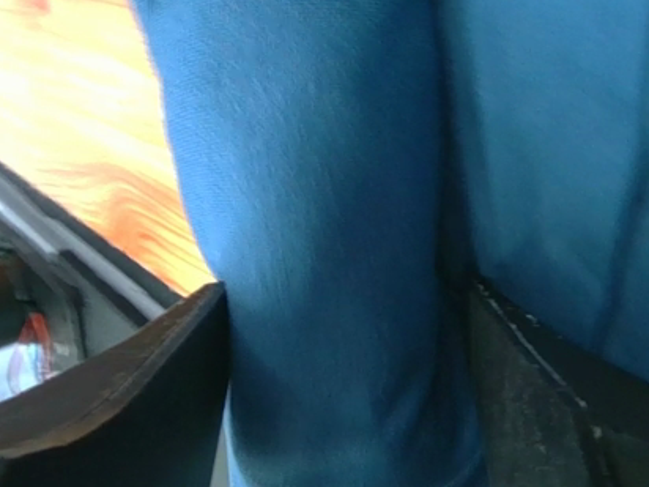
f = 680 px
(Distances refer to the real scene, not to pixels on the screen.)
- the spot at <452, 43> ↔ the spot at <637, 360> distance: 2.6 inches
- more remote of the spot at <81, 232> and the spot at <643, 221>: the spot at <81, 232>
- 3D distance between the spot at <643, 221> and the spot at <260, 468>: 3.3 inches
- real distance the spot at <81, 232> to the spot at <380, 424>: 12.1 inches
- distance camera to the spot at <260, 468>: 5.3 inches
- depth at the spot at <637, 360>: 4.5 inches
